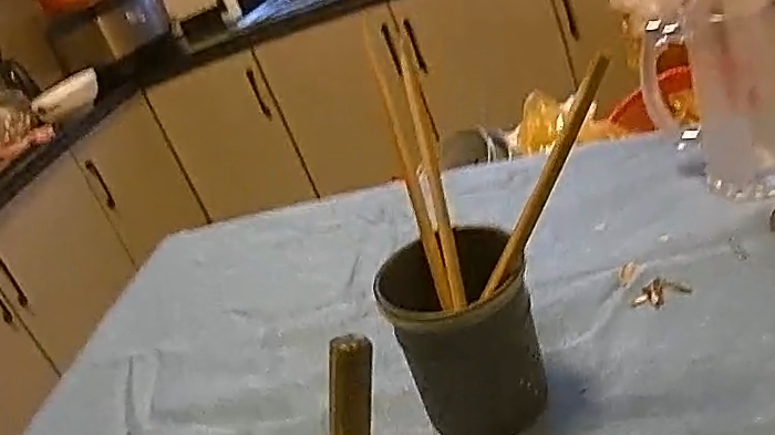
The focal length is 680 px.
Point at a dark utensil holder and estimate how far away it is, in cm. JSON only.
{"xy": [473, 362], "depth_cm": 34.3}
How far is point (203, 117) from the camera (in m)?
1.766
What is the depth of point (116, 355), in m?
0.615
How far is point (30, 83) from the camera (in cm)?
183.3
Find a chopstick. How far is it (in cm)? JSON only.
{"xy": [523, 232], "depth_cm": 31.4}
